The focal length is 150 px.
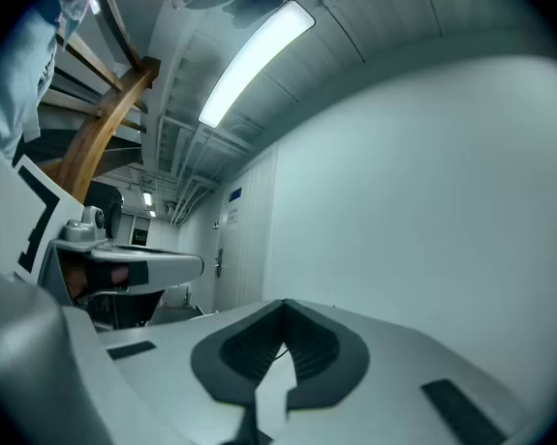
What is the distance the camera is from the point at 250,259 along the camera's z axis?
103.7 cm

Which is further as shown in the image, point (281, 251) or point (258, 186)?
point (258, 186)

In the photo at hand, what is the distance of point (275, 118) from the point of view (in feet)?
4.077

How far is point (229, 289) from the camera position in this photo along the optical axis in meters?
1.141

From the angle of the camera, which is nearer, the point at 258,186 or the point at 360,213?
the point at 360,213

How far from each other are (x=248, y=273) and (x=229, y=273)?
284 millimetres

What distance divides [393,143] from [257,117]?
4.020 ft

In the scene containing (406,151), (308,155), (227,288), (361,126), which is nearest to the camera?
(406,151)

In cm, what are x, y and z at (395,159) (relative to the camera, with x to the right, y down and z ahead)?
(47.7, -26.5, 47.5)

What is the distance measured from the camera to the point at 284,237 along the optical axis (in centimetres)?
86.0

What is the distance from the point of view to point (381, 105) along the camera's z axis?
55.9 cm

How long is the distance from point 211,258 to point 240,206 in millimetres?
703

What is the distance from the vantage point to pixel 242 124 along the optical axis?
1.297 meters

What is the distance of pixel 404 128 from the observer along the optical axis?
0.455 metres

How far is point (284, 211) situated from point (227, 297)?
2.899 feet

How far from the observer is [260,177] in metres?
1.204

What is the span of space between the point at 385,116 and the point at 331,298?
90.8cm

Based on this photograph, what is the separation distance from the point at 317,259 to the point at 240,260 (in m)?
0.679

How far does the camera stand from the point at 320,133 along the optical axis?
2.757 feet

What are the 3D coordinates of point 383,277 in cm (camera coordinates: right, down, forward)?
(37.1, 19.4, 43.1)

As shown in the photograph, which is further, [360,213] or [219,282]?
[219,282]

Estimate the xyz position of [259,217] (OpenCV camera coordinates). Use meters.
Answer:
(-0.145, -0.040, 1.093)

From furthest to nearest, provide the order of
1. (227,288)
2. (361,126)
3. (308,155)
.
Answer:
(227,288) > (308,155) > (361,126)
